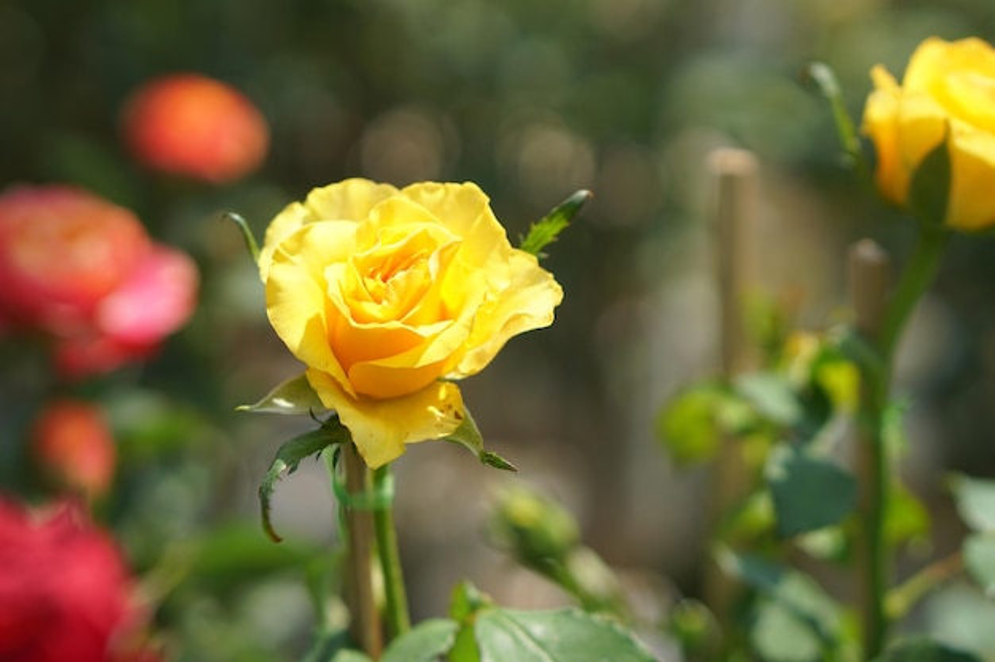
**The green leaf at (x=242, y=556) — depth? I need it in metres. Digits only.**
0.724

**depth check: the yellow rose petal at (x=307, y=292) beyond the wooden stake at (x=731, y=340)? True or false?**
False.

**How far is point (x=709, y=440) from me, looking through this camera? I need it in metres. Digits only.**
0.689

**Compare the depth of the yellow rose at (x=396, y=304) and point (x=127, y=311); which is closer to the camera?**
yellow rose at (x=396, y=304)

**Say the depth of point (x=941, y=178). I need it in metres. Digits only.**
0.533

